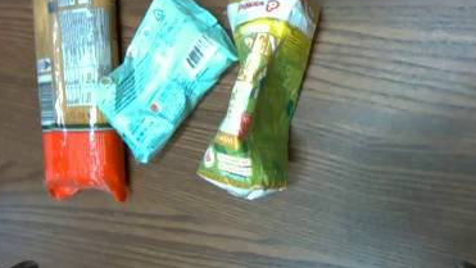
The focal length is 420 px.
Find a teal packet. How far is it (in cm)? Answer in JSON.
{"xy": [180, 53], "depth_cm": 31.1}
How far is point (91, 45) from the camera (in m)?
0.343
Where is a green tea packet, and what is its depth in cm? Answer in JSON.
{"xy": [271, 13], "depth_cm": 25.5}
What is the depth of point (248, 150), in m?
0.254
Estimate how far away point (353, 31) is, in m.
0.282
